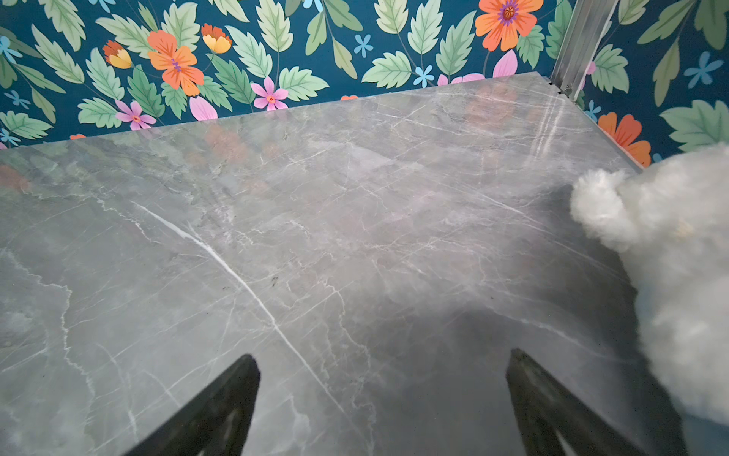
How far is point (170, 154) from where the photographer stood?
0.375m

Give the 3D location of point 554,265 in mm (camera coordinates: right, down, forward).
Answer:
(135, 31, 193)

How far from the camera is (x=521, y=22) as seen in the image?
13.40 inches

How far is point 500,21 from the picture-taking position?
13.37 inches

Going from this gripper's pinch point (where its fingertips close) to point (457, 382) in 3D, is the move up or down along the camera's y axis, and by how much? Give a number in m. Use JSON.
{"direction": "down", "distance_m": 0.040}

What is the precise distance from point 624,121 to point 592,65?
0.098m

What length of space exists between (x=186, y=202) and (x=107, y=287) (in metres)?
0.103

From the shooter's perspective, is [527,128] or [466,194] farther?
[527,128]

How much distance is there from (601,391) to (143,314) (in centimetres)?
32.7

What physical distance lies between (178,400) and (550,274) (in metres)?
0.270

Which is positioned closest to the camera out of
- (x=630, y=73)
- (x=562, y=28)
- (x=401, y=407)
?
(x=401, y=407)

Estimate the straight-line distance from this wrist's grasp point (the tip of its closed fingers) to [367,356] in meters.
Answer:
0.082

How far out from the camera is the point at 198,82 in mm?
396

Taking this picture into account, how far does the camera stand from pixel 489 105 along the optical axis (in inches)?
13.77

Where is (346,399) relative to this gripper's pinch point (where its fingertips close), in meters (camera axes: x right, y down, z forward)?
(-0.019, 0.051, 0.061)

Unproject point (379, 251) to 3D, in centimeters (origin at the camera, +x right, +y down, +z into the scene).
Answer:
(0.3, 2.4, 22.0)

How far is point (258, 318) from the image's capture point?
19.6 centimetres

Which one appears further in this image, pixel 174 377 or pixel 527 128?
pixel 527 128

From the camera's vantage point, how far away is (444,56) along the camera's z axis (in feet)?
1.210

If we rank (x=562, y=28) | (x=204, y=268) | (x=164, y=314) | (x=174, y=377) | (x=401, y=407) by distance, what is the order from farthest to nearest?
(x=562, y=28), (x=204, y=268), (x=164, y=314), (x=174, y=377), (x=401, y=407)

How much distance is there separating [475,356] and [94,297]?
1.060ft

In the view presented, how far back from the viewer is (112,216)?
11.71 inches

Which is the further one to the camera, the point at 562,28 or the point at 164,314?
the point at 562,28

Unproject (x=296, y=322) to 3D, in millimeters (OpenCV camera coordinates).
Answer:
(-59, 70, 190)

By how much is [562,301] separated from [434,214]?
4.43 inches

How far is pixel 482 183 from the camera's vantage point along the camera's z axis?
0.838 feet

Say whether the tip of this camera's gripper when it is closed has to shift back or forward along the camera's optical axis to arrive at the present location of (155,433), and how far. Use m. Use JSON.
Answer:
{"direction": "back", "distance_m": 0.028}
